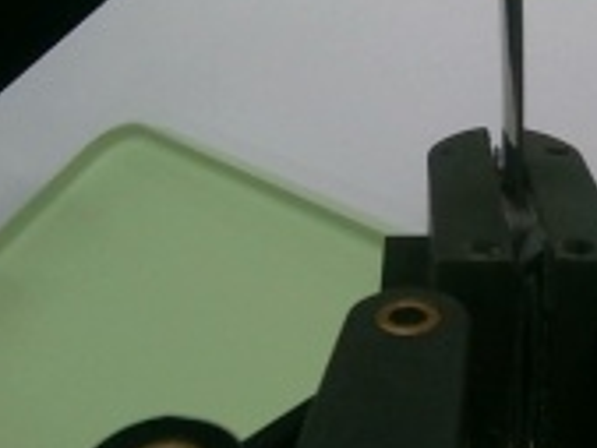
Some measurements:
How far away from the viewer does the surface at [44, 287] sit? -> about 50 cm
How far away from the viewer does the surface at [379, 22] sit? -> about 52 cm
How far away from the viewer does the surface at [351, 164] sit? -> about 44 cm
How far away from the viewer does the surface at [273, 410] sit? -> about 36 cm
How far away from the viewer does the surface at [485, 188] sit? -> about 9 cm
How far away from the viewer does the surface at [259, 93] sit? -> about 53 cm
